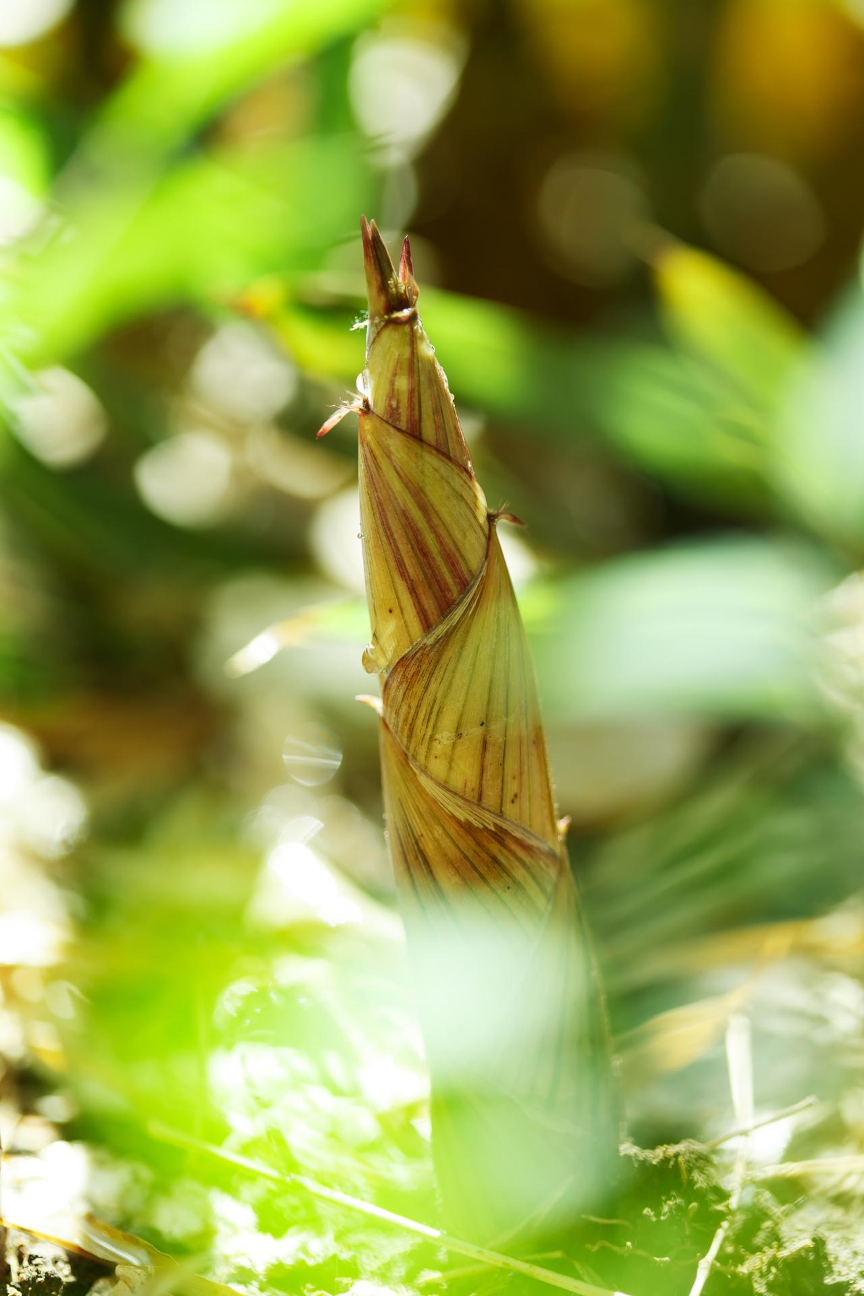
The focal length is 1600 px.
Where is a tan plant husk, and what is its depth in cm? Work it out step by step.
Location: (476, 810)
Endpoints: (374, 227), (545, 1230)
Size in pixels = √((545 - 374)² + (1230 - 227)²) = 1017 px
Real size ≈ 16.3 cm
Depth = focal length · real size / size in pixels = 1600 · 16.3 / 1017 = 25.6 cm
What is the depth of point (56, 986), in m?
0.367
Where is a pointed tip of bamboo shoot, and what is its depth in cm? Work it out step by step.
Location: (381, 274)
Endpoints: (364, 217), (391, 312)
Size in pixels = √((391 - 364)² + (312 - 217)²) = 99 px
Real size ≈ 1.5 cm
Depth = focal length · real size / size in pixels = 1600 · 1.5 / 99 = 24.2 cm
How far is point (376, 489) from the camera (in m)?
0.242
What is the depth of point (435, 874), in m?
0.258
